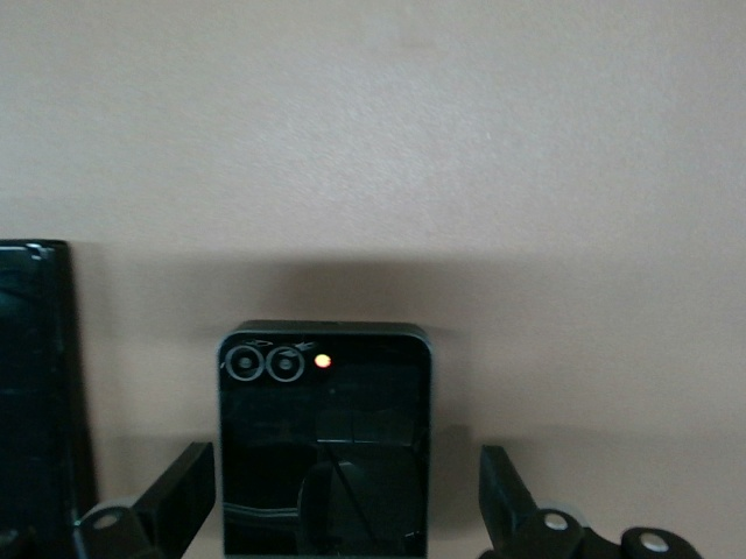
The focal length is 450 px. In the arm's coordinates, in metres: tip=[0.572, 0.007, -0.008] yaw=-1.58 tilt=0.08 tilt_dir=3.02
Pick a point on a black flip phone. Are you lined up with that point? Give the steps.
Black flip phone: at (324, 441)
Where the gripper would land: (348, 455)
Gap right in the image ≈ -0.006 m
Gap up in the image ≈ 0.014 m
Image right, in the arm's axes = (cos(yaw), sin(yaw)) = (cos(-1.58), sin(-1.58)) = (-0.009, -1.000)
Image up, in the arm's axes = (-sin(yaw), cos(yaw)) = (1.000, -0.009)
Move = gap right × image right + gap up × image up = -0.006 × (-0.009, -1.000) + 0.014 × (1.000, -0.009) = (0.014, 0.006) m
New position = tip + move = (0.572, 0.007) + (0.014, 0.006) = (0.586, 0.013) m
Length of the move = √(0.014² + 0.006²) = 0.015 m
Lined up (within 0.02 m)? 0.015 < 0.02, so yes
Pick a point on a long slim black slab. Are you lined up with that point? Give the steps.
Long slim black slab: at (41, 395)
Where the gripper would land: (348, 455)
Gap right in the image ≈ -0.102 m
Gap up in the image ≈ 0.029 m
Image right, in the arm's axes = (cos(yaw), sin(yaw)) = (cos(-1.58), sin(-1.58)) = (-0.009, -1.000)
Image up, in the arm's axes = (-sin(yaw), cos(yaw)) = (1.000, -0.009)
Move = gap right × image right + gap up × image up = -0.102 × (-0.009, -1.000) + 0.029 × (1.000, -0.009) = (0.030, 0.102) m
New position = tip + move = (0.572, 0.007) + (0.030, 0.102) = (0.602, 0.109) m
Length of the move = √(0.030² + 0.102²) = 0.106 m
Lined up (within 0.02 m)? 0.106 ≥ 0.02, so no
